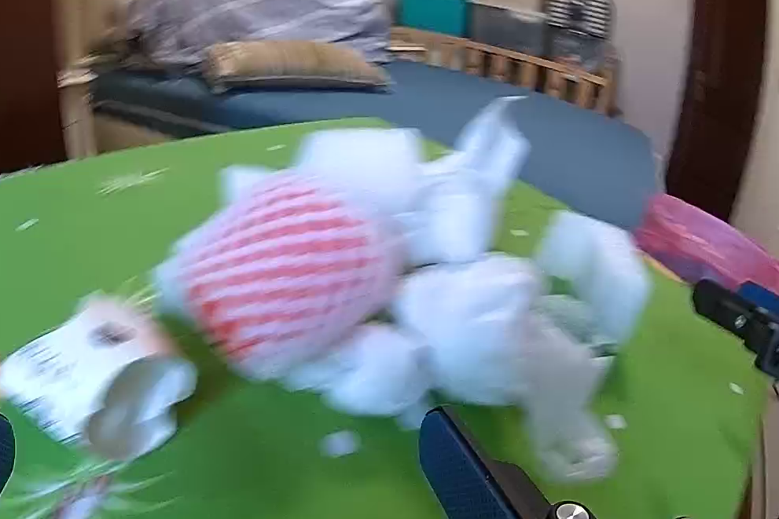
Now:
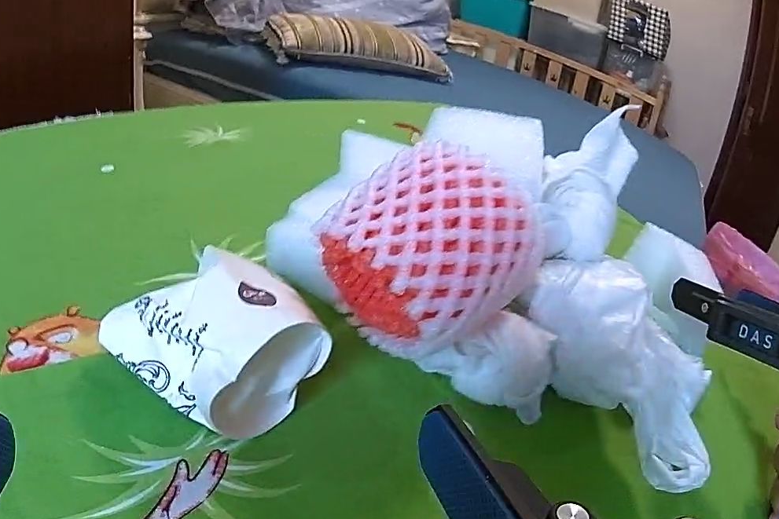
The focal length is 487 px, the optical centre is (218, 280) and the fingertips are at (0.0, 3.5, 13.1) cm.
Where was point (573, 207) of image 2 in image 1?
[444, 211]
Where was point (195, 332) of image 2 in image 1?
[69, 370]
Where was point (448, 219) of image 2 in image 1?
[286, 245]
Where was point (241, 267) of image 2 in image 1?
[110, 308]
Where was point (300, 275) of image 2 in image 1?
[175, 310]
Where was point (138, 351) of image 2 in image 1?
[31, 390]
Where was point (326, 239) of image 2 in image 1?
[186, 275]
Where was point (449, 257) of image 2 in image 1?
[288, 282]
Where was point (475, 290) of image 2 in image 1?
[318, 309]
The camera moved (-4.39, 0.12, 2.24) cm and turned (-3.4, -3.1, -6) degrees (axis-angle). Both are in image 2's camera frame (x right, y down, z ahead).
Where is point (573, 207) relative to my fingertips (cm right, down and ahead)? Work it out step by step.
In image 1: (444, 211)
Lens distortion: too large to triangulate
Estimated depth: about 18.1 cm
Right of the camera: about 16.6 cm
Down from the camera: about -3.4 cm
From the fingertips = (right, down, depth) - fingertips = (16.6, -3.4, 18.1) - (0.0, 3.5, 13.1) = (16.6, -6.9, 5.0) cm
Is that point where the fingertips would close? no
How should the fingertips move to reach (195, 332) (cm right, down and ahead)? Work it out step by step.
In image 1: (69, 370)
Lens distortion: too large to triangulate
Estimated depth: about 15.7 cm
Right of the camera = (x - centre x) * depth / focal length = (195 - 218) * 15.7 / 487 = -0.7 cm
Down from the camera = (y - centre y) * depth / focal length = (332 - 280) * 15.7 / 487 = 1.7 cm
From the fingertips = (right, down, depth) - fingertips = (-0.7, 1.7, 15.7) - (0.0, 3.5, 13.1) = (-0.7, -1.8, 2.6) cm
Is that point where the fingertips would close? no
